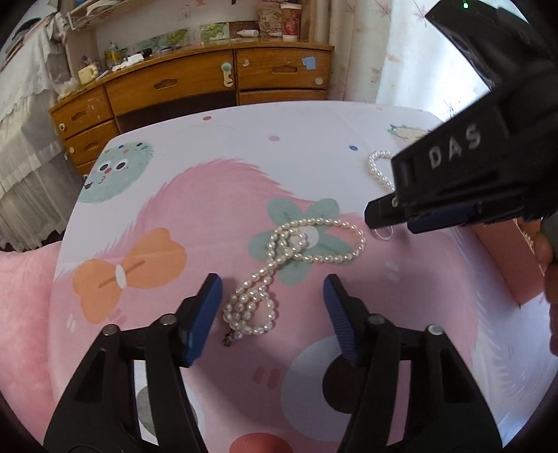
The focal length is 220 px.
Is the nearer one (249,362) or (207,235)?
(249,362)

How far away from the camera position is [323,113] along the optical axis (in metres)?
0.285

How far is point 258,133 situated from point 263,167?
0.067m

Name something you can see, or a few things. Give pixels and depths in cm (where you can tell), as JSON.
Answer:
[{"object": "wooden dresser", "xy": [195, 83], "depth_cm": 60.5}, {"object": "ring", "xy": [384, 232]}, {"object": "long pearl necklace", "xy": [280, 258]}, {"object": "cartoon tablecloth", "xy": [216, 195], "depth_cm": 17.8}, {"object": "pink blanket", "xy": [24, 313]}]

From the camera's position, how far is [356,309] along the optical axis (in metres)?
0.083

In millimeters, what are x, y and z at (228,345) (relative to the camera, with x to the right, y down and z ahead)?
(-26, 72, 105)

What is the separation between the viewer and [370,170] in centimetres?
20.2

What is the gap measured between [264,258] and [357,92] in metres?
0.638

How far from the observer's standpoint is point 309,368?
0.318 ft

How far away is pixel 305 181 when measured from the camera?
189 mm

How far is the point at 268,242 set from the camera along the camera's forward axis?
148 millimetres

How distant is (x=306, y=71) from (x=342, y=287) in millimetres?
785

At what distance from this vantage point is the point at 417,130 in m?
0.285

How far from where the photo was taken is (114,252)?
13.9 cm

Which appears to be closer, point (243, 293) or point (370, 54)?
point (243, 293)

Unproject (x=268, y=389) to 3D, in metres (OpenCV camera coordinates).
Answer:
(-0.003, 0.093, 0.090)

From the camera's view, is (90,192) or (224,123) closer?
(90,192)

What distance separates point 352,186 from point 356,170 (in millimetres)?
28
